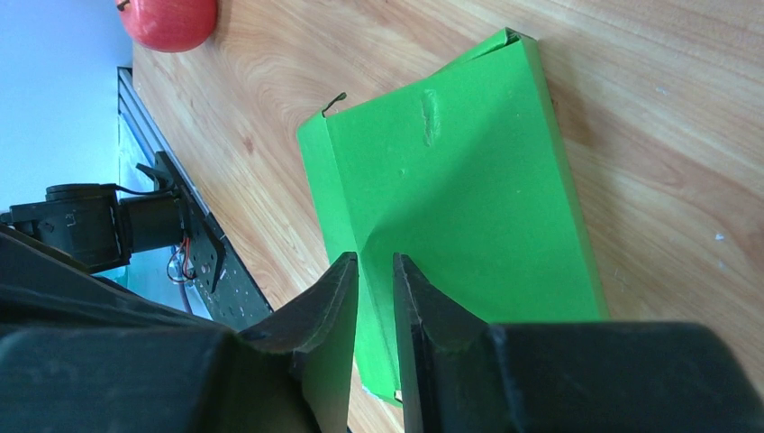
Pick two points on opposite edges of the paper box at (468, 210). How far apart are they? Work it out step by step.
True size ≈ 10.1 cm
Edge pixels: (326, 249), (571, 183)
Size in pixels = sqrt((571 - 326)^2 + (249 - 183)^2) = 254 px
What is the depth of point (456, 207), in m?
0.140
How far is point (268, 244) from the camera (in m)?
0.336
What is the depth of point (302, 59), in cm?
26.0
